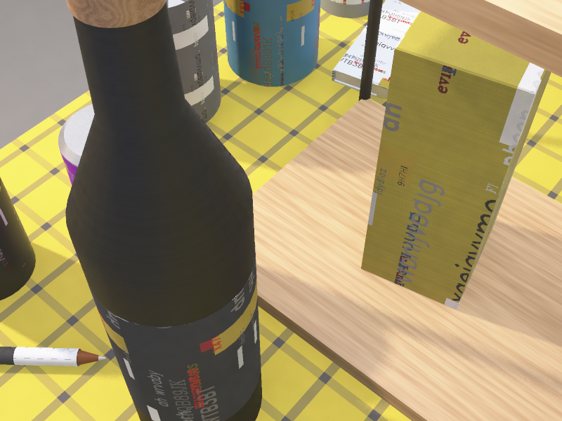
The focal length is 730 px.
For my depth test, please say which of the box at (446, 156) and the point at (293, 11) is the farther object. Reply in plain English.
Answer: The point at (293, 11) is deeper.
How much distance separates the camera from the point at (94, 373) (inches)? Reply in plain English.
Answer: Maybe 17.8 in.
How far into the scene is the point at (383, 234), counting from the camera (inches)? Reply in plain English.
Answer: I'd estimate 17.5 in.
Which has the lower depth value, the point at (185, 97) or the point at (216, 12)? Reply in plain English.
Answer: The nearer one is the point at (185, 97).
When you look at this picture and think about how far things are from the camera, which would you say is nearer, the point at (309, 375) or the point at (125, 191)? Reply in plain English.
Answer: The point at (125, 191) is nearer.
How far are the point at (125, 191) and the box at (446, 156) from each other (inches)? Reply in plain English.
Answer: roughly 7.2 in
